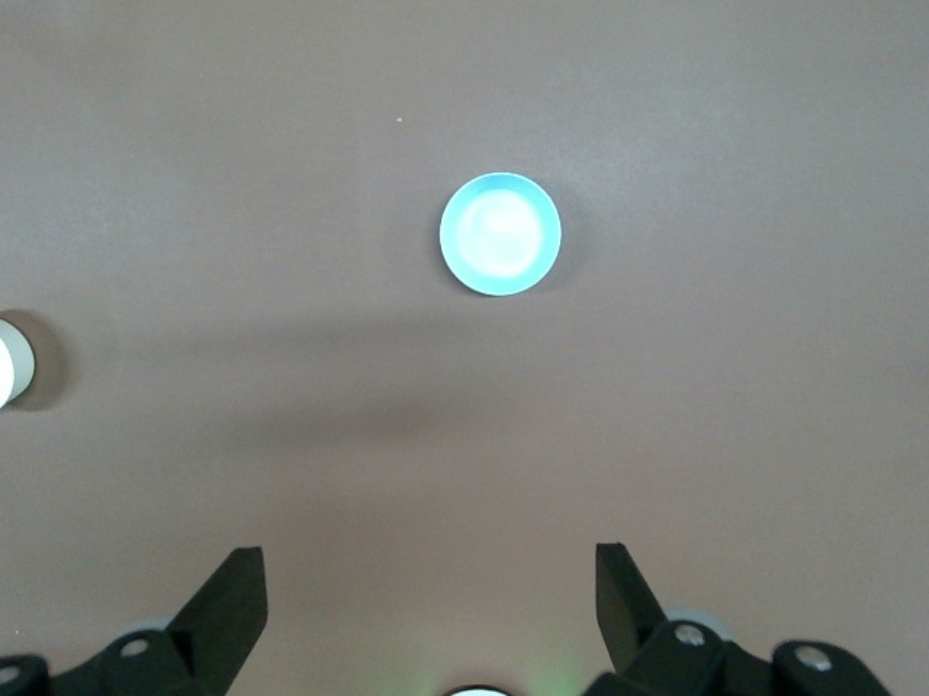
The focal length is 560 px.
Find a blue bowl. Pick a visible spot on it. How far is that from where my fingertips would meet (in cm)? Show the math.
Where the fingertips would meet: pixel (431, 554), depth ≈ 16.4 cm
Blue bowl: pixel (501, 225), depth ≈ 59.1 cm
Forward = object depth - fingertip depth = 59.1 - 16.4 = 42.7 cm
Right of the fingertips ≈ 4.6 cm
Down from the fingertips ≈ -19.1 cm
Total distance = √(forward² + right² + down²) = √(42.7² + 4.6² + (-19.1)²) = 47.0 cm
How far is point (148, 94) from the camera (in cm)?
58.0
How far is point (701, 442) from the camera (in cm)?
63.3
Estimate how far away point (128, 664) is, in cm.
9.9
